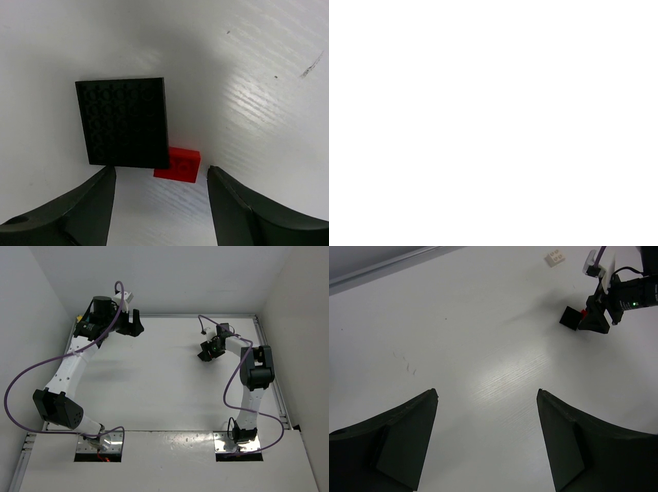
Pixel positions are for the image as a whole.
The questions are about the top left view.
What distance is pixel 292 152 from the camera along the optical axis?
0.143m

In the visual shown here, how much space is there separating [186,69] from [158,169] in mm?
55

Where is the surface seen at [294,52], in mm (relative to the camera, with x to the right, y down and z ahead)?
(65, -35, 128)

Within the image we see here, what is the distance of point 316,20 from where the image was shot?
12.3 cm

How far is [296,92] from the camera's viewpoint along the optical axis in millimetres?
133

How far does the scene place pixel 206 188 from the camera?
15.2 centimetres

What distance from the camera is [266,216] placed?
0.247 ft

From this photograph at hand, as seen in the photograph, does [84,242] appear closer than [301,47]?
Yes

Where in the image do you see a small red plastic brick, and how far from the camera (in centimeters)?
(177, 164), 13.9 centimeters

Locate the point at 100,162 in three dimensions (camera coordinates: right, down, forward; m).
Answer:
(-0.036, 0.022, 0.141)

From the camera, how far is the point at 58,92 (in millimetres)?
139

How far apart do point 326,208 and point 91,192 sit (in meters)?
0.142

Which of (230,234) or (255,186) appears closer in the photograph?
(230,234)

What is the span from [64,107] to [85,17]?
0.158 ft

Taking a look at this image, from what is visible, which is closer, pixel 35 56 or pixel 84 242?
pixel 84 242

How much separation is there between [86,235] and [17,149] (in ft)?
0.285

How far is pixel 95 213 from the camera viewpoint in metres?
0.104

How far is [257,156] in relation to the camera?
14.5cm
